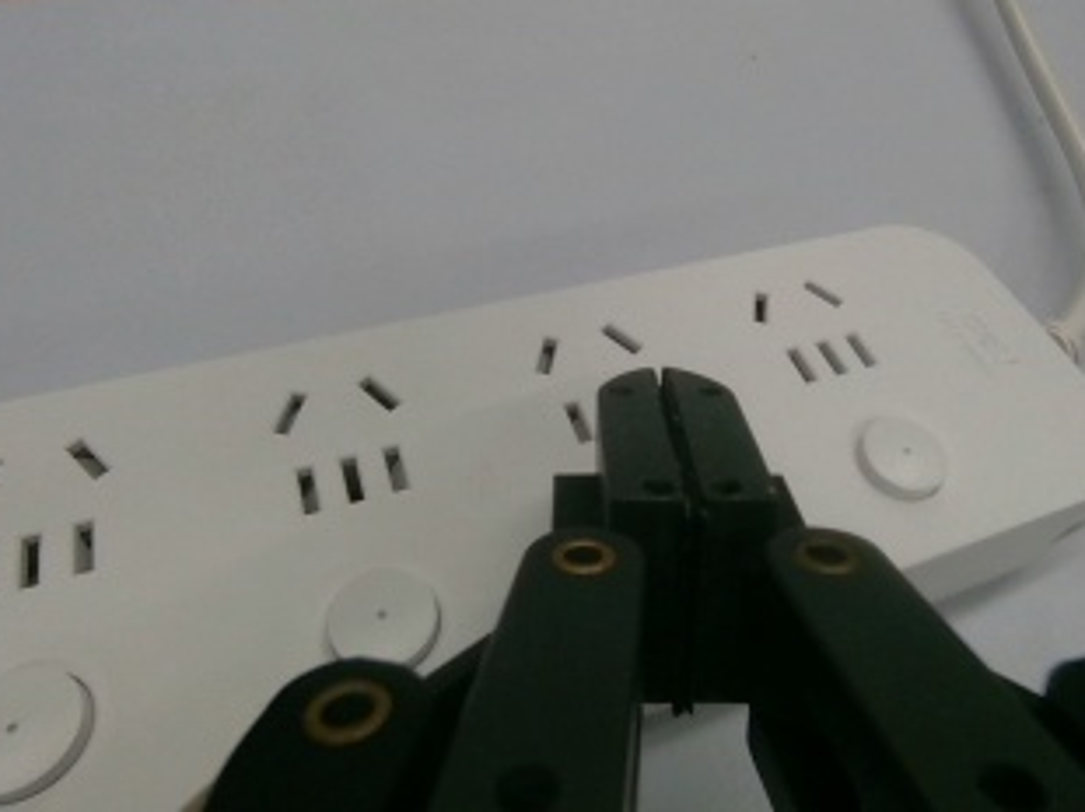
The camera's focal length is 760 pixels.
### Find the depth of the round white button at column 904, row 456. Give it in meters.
The round white button at column 904, row 456 sits about 0.123 meters away.

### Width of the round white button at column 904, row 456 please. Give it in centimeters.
roughly 1.5 centimeters

